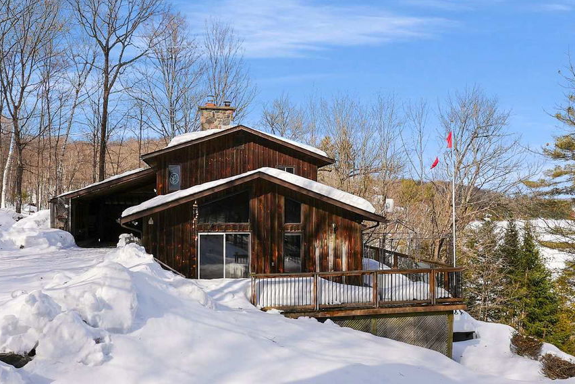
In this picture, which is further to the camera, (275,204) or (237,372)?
(275,204)

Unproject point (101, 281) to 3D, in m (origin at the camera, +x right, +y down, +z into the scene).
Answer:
(-2.99, 1.44, 7.24)

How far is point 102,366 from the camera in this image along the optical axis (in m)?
5.59

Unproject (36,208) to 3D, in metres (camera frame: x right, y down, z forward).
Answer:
(-20.61, 1.34, 36.95)

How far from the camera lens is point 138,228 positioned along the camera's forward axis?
1918cm

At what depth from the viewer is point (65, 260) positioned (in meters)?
15.1

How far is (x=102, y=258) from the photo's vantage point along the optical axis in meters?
15.5

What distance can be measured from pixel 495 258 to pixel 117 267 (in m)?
23.8

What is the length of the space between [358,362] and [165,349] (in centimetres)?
317

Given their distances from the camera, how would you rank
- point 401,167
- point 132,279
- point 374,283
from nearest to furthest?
point 132,279 < point 374,283 < point 401,167

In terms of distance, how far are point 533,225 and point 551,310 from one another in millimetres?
4834

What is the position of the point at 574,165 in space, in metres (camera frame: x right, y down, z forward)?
(16.90, -1.56, 28.54)

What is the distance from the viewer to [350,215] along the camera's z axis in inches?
616

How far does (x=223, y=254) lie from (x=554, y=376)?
11.6m

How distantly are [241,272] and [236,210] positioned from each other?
209cm

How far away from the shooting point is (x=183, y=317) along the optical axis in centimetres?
752

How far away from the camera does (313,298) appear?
497 inches

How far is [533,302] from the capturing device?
25641 mm

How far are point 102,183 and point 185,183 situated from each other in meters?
4.26

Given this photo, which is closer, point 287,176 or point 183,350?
point 183,350

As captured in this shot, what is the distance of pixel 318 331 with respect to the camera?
9849 millimetres

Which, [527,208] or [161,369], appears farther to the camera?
[527,208]

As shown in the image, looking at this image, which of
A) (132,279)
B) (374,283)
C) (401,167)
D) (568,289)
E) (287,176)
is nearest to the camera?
(132,279)
